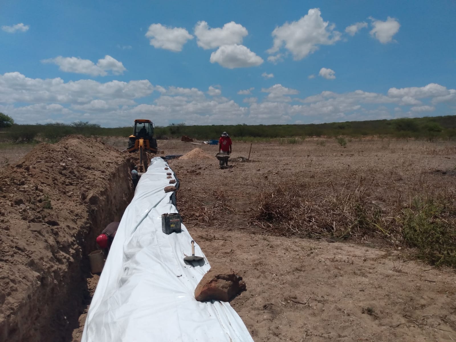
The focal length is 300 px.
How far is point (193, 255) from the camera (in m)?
3.131
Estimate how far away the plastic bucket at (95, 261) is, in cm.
407.0
